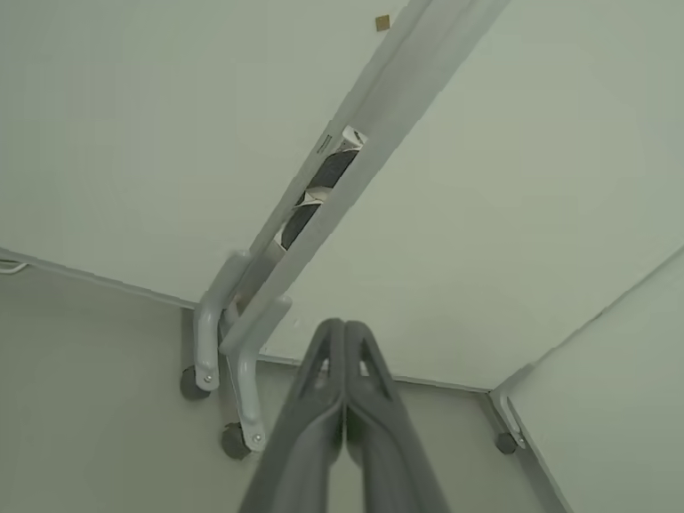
distance camera to pixel [650, 384] - 905 mm.
distance camera to pixel [650, 436] - 887 mm.
distance camera to pixel [637, 364] - 935 mm.
distance camera to pixel [536, 367] - 1115 mm.
